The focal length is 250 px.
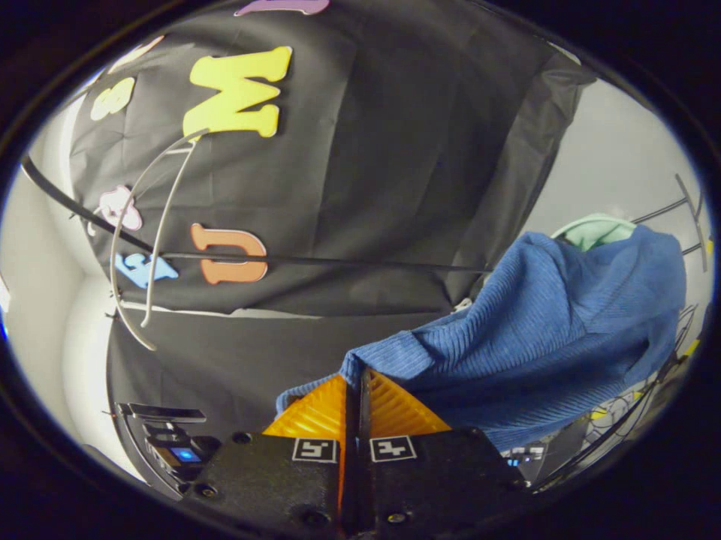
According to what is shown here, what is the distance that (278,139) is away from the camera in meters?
0.53

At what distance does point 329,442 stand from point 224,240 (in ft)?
2.74

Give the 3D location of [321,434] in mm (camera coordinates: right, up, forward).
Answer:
(-15, -72, 72)

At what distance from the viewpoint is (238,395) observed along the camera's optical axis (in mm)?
766

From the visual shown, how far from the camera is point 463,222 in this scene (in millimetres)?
884

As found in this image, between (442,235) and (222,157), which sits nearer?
(222,157)

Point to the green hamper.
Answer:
(595,229)

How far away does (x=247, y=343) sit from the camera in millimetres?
820

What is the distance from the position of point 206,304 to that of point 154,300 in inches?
12.04

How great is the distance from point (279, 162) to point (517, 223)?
3.188 feet

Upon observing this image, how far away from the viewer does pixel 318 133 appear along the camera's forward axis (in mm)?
543

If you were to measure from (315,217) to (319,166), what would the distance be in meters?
0.19

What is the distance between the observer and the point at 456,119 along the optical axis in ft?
1.82

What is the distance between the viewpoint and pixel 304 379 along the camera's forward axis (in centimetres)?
82.2

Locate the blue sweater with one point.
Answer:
[548,330]

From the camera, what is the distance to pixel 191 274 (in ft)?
2.54

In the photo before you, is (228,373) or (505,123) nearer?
(505,123)

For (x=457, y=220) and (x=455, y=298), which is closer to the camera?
(x=457, y=220)

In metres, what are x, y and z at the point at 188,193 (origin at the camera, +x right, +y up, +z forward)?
(-0.534, 0.275, 0.572)
